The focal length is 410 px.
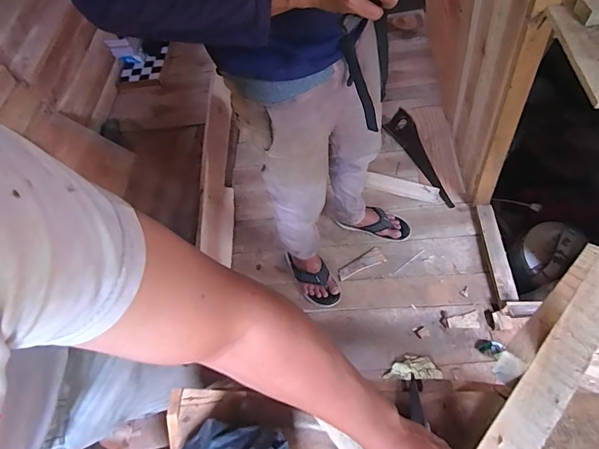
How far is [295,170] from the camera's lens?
0.828 m

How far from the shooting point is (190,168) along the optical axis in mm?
1777

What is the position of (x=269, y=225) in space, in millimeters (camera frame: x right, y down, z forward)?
(-101, -7, 1540)

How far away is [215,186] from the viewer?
5.428ft

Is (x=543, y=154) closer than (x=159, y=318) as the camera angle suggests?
No

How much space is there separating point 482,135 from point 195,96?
1.435 meters

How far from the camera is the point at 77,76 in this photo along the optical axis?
6.284 feet

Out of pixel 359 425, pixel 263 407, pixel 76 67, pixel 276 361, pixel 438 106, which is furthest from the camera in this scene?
pixel 76 67

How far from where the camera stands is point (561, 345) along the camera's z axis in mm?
511

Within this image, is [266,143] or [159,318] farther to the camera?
[266,143]

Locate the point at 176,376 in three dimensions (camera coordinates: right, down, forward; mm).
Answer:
(-190, 237, 716)

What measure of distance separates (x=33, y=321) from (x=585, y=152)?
65.57 inches

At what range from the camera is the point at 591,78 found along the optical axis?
63.0 cm

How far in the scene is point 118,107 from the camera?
2.080m

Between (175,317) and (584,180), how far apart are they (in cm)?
157.6

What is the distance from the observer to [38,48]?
1.674 m

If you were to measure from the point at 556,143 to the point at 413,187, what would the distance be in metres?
0.599

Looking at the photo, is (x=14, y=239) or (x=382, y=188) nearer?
(x=14, y=239)

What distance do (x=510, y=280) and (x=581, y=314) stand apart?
0.767 m

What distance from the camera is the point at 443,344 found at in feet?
3.970

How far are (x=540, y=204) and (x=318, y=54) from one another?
51.32 inches

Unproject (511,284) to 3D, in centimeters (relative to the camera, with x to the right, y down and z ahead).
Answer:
(64.8, 17.8, 120.6)

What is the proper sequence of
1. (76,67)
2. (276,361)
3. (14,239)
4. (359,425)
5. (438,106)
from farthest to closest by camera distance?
(76,67) > (438,106) > (359,425) > (276,361) > (14,239)
